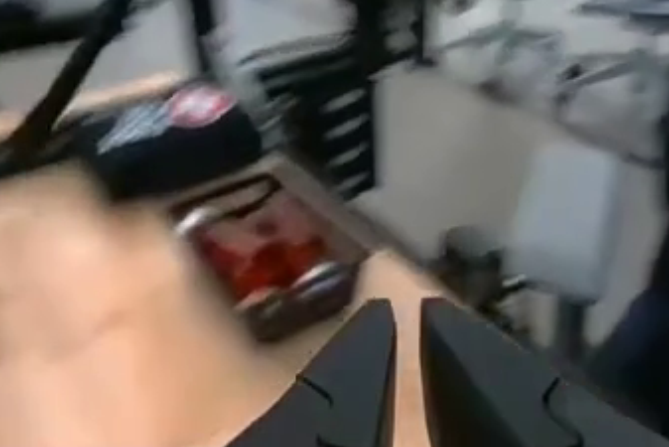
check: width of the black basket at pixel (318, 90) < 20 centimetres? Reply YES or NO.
YES
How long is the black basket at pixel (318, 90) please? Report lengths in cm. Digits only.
24.7
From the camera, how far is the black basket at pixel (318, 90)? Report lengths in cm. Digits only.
87.8
